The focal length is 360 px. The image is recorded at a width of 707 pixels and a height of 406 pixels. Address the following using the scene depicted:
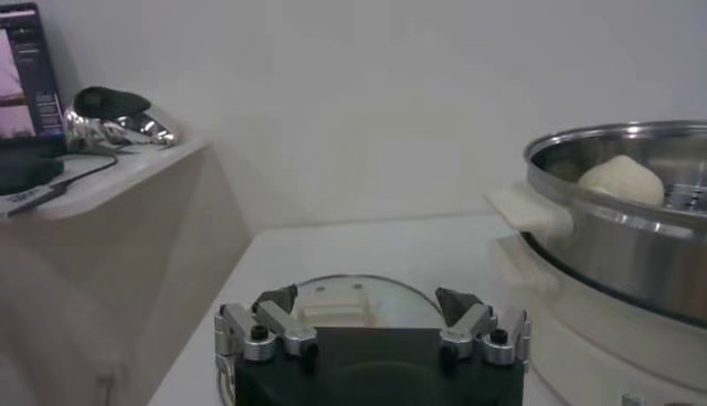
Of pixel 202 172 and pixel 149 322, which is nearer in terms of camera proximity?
pixel 202 172

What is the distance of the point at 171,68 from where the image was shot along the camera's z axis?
665 millimetres

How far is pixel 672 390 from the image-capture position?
0.825 feet

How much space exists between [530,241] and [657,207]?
121mm

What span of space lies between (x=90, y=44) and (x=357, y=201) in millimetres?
573

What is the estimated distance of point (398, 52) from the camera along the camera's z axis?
62.8cm

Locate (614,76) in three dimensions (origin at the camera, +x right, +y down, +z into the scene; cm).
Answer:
(43.9, -21.7, 60.9)

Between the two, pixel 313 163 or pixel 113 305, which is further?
pixel 113 305

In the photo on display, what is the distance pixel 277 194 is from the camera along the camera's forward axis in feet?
2.432

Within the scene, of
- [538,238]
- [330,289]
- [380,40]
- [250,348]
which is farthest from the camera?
[380,40]

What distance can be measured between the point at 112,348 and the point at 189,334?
0.226 meters

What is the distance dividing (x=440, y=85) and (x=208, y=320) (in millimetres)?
533

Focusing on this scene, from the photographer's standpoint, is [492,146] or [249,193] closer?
[492,146]

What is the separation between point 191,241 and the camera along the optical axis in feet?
2.607

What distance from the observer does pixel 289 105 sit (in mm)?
674

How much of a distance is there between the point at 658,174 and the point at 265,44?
0.606 meters

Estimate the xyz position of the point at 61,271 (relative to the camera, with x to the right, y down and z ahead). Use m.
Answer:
(-0.696, 0.159, 0.850)

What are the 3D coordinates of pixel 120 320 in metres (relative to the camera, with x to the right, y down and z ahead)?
(-0.581, 0.287, 0.892)

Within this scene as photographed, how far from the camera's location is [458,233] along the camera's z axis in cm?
66.2

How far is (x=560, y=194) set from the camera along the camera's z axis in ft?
0.920

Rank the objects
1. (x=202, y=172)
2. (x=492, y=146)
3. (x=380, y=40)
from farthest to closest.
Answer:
(x=202, y=172), (x=492, y=146), (x=380, y=40)

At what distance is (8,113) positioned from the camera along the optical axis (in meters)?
0.677

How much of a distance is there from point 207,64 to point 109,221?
0.418 meters
